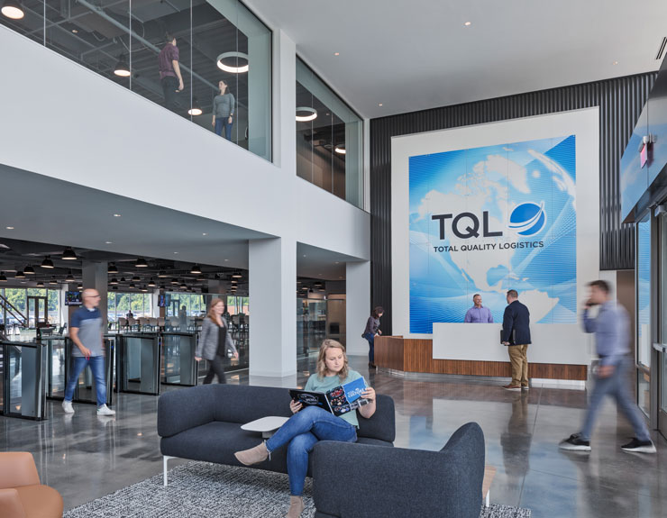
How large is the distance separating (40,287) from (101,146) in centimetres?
3092

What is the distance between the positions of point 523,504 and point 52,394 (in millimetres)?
7120

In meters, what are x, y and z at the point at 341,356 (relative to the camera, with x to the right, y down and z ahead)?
(0.06, 0.71, 3.83)

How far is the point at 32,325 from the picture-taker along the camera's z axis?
29.2m

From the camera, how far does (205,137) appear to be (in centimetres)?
839

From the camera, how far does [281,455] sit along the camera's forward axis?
3.65 metres

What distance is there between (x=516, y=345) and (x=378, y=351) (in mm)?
3568

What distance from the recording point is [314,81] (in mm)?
12836

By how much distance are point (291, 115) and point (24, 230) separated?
565cm

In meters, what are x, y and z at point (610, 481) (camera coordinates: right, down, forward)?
(2.21, 1.77, 4.19)

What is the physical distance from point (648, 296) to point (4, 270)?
24399 millimetres

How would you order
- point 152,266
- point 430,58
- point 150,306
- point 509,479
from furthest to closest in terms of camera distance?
point 150,306, point 152,266, point 430,58, point 509,479

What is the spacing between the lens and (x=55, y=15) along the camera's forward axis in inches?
242

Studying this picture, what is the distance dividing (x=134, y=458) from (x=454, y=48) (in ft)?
33.8

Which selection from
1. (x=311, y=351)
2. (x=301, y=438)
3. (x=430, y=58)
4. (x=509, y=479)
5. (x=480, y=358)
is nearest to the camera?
(x=301, y=438)

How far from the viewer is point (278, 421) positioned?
384 centimetres

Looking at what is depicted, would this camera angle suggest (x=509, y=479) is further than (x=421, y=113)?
No

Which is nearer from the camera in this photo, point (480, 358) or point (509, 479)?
point (509, 479)

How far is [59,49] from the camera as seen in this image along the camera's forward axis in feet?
19.8

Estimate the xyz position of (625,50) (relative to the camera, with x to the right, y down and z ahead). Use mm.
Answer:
(6357, -4525, 11438)

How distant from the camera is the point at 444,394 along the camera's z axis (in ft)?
27.9

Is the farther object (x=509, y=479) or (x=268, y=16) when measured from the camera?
(x=268, y=16)

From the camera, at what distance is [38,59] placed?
566cm
